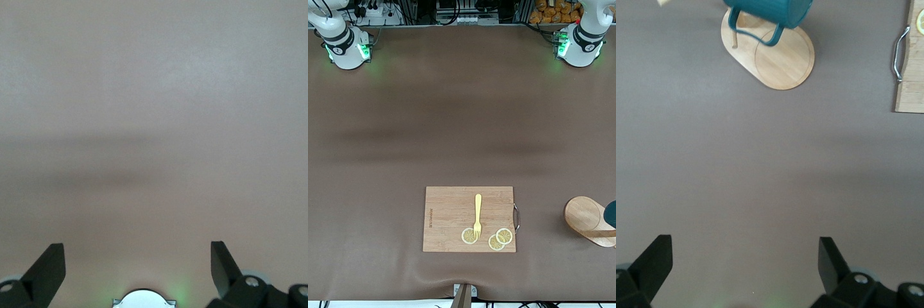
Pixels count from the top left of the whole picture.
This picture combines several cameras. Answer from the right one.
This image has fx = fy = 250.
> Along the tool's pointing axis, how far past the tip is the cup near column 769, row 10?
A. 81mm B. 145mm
B. 145mm
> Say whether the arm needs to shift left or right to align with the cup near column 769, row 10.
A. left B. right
B. right
